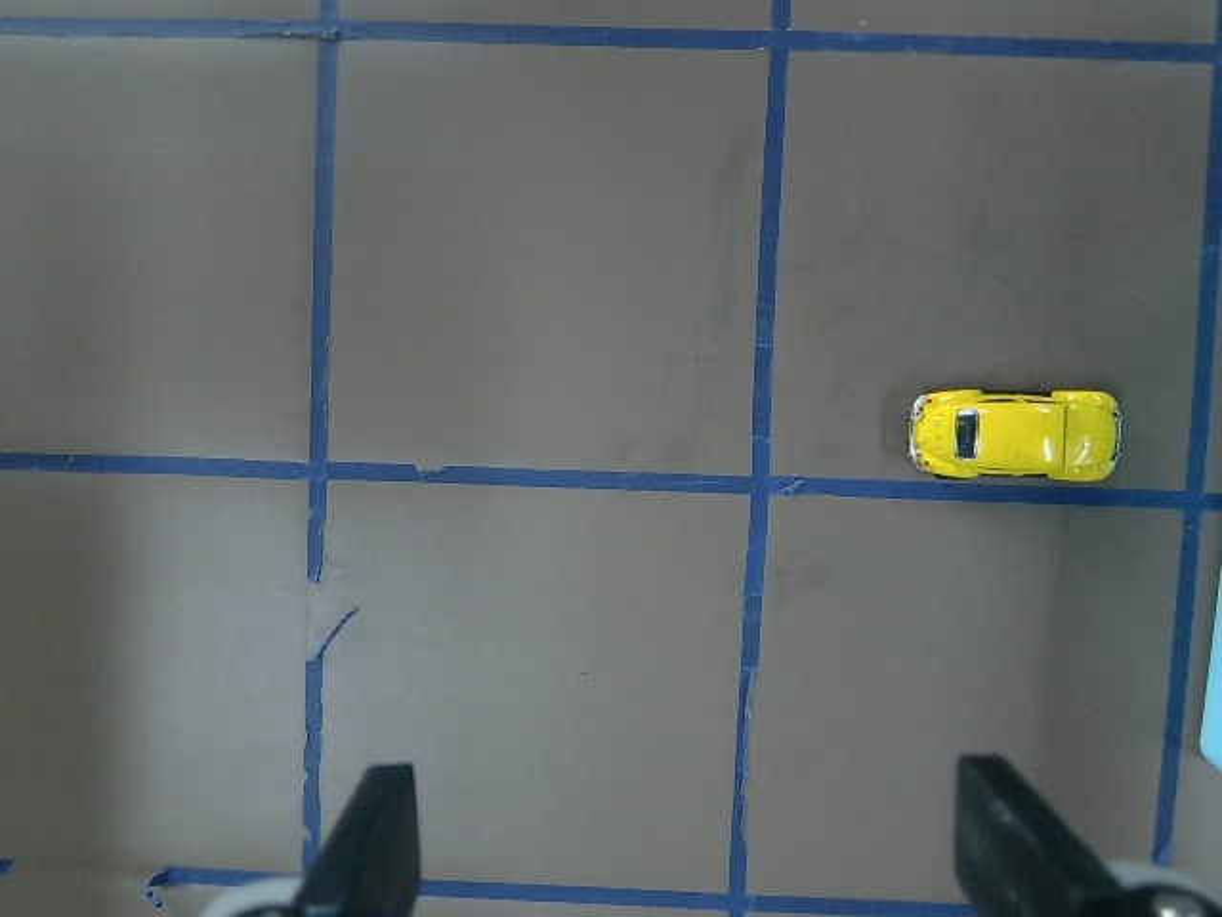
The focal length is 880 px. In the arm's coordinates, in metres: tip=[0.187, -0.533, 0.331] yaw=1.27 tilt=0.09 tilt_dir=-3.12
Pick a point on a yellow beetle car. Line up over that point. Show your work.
Yellow beetle car: at (965, 430)
Going straight down, the gripper lands at: (657, 559)
Gap right in the image: about 0.159 m
Gap up in the image: about 0.069 m
Image right, in the arm's axes = (cos(yaw), sin(yaw)) = (cos(1.27), sin(1.27)) = (0.296, 0.955)
Image up, in the arm's axes = (-sin(yaw), cos(yaw)) = (-0.955, 0.296)
Move = gap right * image right + gap up * image up = 0.159 * (0.296, 0.955) + 0.069 * (-0.955, 0.296) = (-0.019, 0.172) m
Goal = tip + move = (0.187, -0.533) + (-0.019, 0.172) = (0.168, -0.361) m
Length of the move = sqrt((-0.019)^2 + 0.172^2) = 0.173 m
Lined up to begin with (within 0.02 m)? 0.173 >= 0.02, so no
